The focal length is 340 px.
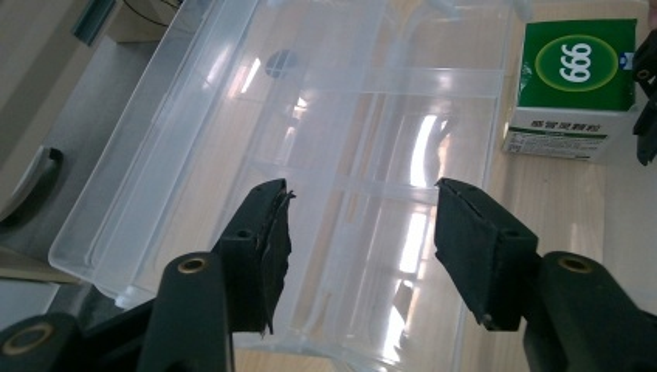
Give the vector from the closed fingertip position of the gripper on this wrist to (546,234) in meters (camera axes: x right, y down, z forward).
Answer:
(0.182, 0.035, 0.180)

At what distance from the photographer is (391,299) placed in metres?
0.339

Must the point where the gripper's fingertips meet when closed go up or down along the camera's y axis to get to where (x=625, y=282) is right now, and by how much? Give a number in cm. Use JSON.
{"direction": "down", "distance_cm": 6.7}

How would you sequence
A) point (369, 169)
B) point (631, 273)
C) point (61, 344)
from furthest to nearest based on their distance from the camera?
point (369, 169), point (631, 273), point (61, 344)

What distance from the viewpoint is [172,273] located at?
0.065m

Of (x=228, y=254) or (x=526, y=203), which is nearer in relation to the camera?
(x=228, y=254)

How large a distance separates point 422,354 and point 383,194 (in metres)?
0.165

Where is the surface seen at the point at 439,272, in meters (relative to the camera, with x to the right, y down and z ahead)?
(0.108, 0.084, 0.328)

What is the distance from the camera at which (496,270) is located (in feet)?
0.238

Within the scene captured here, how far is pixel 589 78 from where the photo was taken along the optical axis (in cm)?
25.9

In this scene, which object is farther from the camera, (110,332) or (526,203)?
(526,203)

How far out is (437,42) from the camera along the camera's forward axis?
40.8 cm

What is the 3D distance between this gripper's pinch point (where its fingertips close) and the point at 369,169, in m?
0.291

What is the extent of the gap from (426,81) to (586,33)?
0.158 metres

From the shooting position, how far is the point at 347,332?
34.8 centimetres

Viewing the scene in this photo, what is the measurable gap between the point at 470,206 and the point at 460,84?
0.335 m

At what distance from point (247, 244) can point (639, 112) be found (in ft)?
0.981

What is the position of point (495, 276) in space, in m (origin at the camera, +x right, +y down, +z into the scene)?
(0.036, 0.020, 0.073)

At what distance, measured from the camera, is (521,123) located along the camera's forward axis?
28.4 cm

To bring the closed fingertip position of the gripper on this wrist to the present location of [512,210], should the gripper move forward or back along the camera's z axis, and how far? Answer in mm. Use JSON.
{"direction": "forward", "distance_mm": 199}

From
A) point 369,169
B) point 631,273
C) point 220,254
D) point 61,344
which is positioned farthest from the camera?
point 369,169

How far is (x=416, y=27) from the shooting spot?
0.431m

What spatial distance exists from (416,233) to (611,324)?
30.4 cm

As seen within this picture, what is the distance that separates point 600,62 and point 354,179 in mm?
249

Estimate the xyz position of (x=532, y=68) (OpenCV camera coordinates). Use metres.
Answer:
(0.170, -0.098, 0.278)

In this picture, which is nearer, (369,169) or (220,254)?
(220,254)

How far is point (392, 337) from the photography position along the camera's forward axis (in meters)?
0.327
